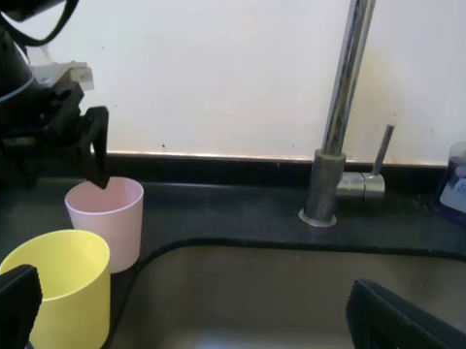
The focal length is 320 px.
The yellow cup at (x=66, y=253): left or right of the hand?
Left.
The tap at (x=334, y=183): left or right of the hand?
Right.
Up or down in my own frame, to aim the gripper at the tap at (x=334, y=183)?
Down.
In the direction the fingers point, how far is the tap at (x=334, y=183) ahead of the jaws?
~283 mm.
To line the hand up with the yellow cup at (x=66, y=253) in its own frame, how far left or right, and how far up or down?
Left: 109 mm, down: 106 mm.
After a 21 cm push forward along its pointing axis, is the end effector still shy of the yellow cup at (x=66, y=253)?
No.
